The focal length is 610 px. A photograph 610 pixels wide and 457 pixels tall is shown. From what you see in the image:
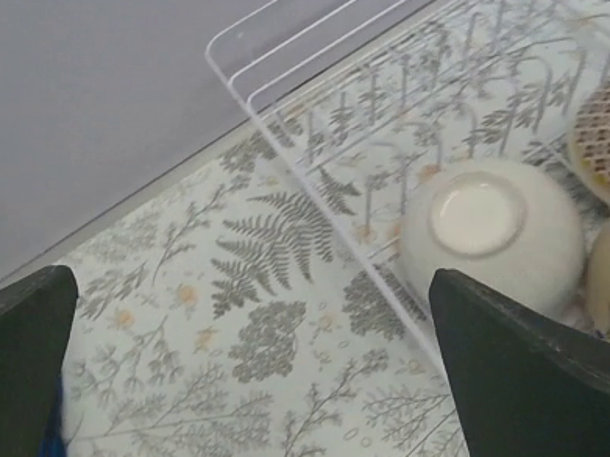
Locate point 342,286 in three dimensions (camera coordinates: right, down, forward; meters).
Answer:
(0.028, 0.044, 0.478)

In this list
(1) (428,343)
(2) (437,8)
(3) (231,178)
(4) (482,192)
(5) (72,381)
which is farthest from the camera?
(2) (437,8)

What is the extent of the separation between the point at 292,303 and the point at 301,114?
0.187m

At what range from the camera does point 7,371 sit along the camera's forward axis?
4.25 inches

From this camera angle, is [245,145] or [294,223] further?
[245,145]

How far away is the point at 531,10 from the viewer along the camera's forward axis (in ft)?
1.850

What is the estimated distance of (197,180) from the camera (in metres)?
0.561

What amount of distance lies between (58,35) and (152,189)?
18.6 centimetres

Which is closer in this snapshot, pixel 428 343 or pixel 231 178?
pixel 428 343

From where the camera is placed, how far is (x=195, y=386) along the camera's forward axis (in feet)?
1.525

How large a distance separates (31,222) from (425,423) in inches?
15.14

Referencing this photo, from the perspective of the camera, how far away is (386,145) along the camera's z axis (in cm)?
53.0

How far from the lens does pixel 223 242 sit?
0.521 meters

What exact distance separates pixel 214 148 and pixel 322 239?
0.161m

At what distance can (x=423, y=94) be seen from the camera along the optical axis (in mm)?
547

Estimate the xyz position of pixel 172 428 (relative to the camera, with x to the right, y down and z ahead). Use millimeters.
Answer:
(-99, 149, 453)

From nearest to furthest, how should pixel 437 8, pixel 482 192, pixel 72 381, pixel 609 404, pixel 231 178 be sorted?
pixel 609 404
pixel 482 192
pixel 72 381
pixel 231 178
pixel 437 8

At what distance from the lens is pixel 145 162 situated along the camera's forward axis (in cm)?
57.5

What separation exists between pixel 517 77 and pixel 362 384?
0.960 feet

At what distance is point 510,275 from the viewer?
14.39 inches

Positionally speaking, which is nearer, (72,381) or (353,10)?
(72,381)

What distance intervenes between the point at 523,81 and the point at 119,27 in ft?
1.105

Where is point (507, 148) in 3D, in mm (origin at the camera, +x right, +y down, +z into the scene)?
(162, -64, 501)
